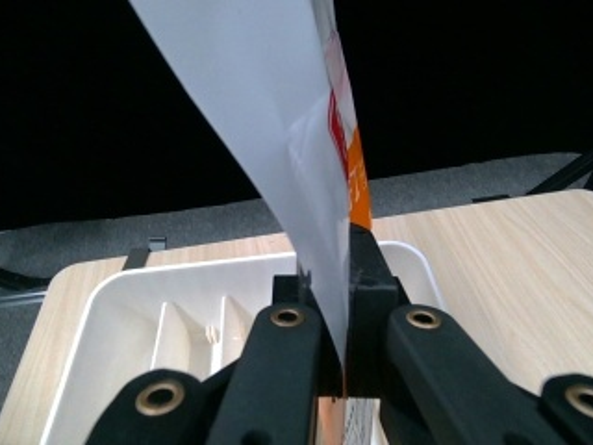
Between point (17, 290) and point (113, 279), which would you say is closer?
point (113, 279)

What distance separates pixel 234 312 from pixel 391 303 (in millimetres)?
254

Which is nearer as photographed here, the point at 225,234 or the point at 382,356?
the point at 382,356

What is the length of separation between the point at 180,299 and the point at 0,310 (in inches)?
46.54

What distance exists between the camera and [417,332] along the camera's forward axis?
0.221ft

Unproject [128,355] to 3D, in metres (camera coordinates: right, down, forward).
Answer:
(-0.126, 0.099, 0.299)

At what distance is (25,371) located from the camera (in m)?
0.338

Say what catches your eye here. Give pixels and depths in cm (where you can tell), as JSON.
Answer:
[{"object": "tray", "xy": [112, 297], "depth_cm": 28.6}, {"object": "bag", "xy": [297, 158]}]

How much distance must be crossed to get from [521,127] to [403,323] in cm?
111.0

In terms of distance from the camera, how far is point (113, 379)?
0.917 ft

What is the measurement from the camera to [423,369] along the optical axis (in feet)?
0.193

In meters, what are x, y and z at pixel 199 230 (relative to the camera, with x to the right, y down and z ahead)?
(-0.304, 0.026, 1.255)

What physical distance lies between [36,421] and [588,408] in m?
0.374

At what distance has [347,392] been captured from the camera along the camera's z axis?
0.266 feet

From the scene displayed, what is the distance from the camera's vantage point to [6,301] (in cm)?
119.2

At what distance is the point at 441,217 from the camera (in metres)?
0.437

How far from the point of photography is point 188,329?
328 mm

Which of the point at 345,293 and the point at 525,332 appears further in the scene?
the point at 525,332
